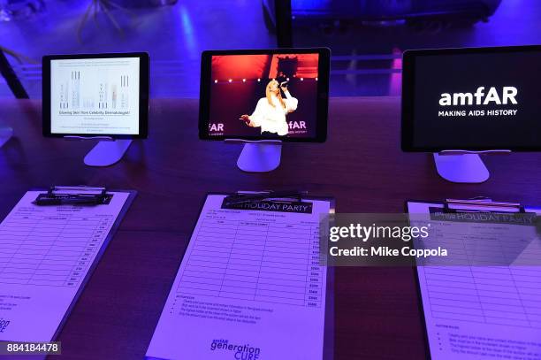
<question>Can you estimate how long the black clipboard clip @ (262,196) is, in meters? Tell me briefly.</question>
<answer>0.14 m.</answer>
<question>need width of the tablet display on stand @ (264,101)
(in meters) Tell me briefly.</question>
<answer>Maybe 0.24 m.</answer>
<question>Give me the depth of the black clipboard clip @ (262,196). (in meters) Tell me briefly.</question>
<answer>Depth: 0.70 m.</answer>
